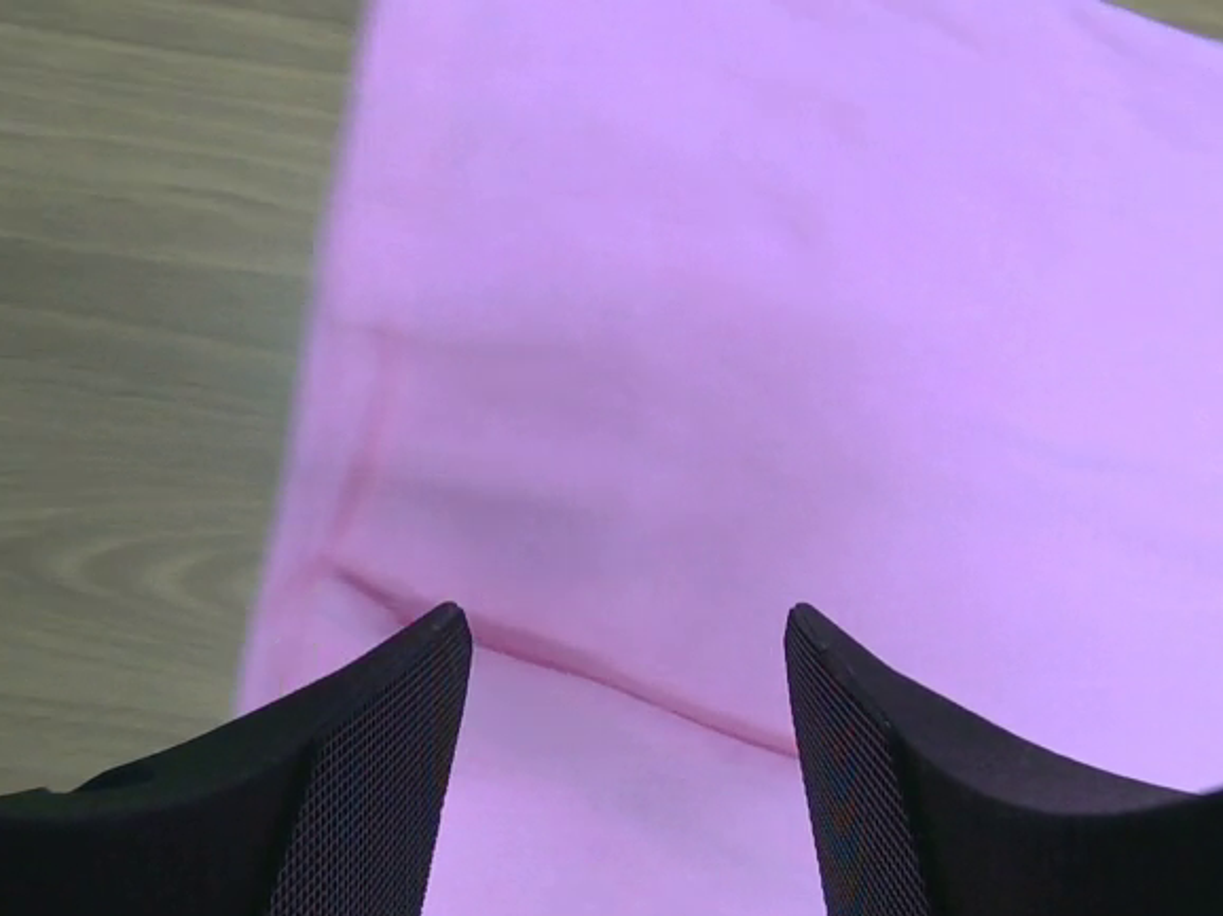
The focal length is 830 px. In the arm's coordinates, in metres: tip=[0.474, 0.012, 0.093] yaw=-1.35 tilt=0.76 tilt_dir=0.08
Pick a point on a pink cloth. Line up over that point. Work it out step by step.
Pink cloth: at (908, 316)
Where the gripper would land: (598, 555)
Gap right in the picture ≈ 0.084 m
Gap up in the picture ≈ 0.063 m
Picture right, in the arm's axes = (cos(yaw), sin(yaw)) = (cos(-1.35), sin(-1.35)) = (0.219, -0.976)
Picture up, in the arm's axes = (-sin(yaw), cos(yaw)) = (0.976, 0.219)
Move = gap right × picture right + gap up × picture up = 0.084 × (0.219, -0.976) + 0.063 × (0.976, 0.219) = (0.080, -0.068) m
New position = tip + move = (0.474, 0.012) + (0.080, -0.068) = (0.554, -0.056) m
Length of the move = √(0.080² + (-0.068)²) = 0.105 m
Lined up already (within 0.02 m)? 0.105 ≥ 0.02, so no
